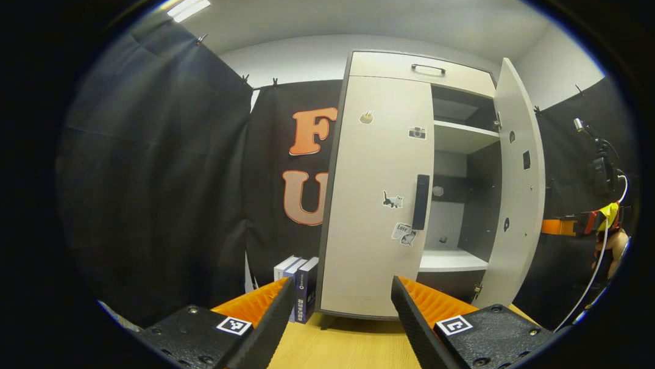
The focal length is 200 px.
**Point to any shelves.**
(459, 138)

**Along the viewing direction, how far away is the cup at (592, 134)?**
I'd need a view that shows the cup, and this one doesn't.

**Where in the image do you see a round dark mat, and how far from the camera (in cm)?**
I can't answer that: there isn't a round dark mat in the photo.

